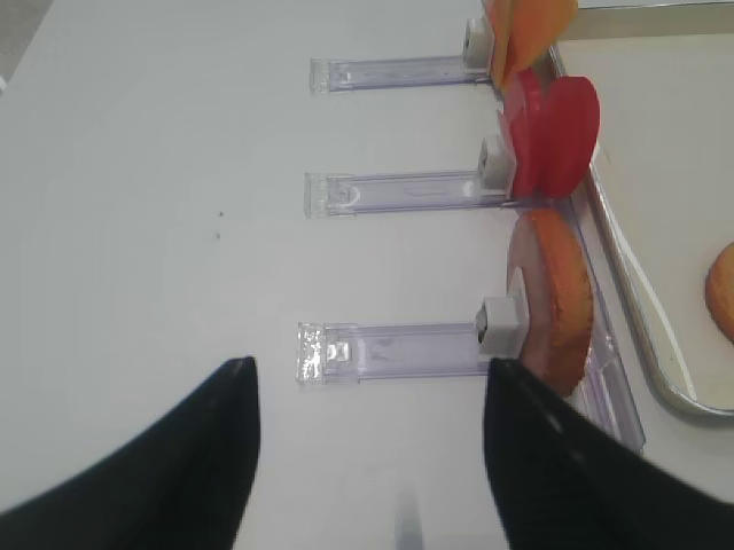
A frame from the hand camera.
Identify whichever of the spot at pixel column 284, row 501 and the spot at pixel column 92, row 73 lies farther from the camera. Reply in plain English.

It's the spot at pixel column 92, row 73.

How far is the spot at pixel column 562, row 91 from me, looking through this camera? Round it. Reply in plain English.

Estimated at 0.32 metres.

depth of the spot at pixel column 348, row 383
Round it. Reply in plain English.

It's about 0.34 metres away.

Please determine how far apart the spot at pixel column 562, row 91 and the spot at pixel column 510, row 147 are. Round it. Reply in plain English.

I get 0.05 metres.

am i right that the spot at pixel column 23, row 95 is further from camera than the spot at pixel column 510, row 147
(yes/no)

Yes

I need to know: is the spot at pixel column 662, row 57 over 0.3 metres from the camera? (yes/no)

Yes

